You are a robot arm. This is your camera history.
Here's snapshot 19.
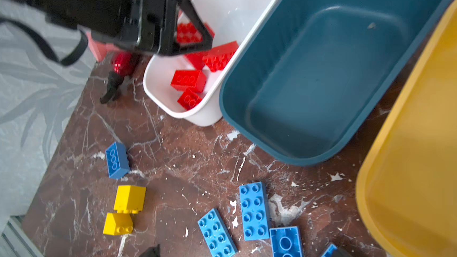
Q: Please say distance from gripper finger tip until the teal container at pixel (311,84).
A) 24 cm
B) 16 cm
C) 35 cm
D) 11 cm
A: A)
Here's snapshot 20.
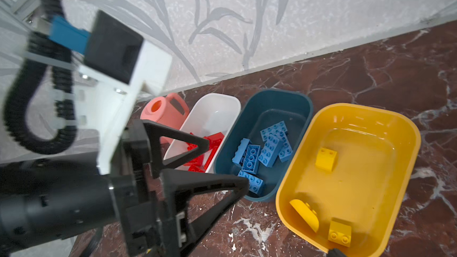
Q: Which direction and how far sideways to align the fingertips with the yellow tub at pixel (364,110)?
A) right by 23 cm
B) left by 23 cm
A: A)
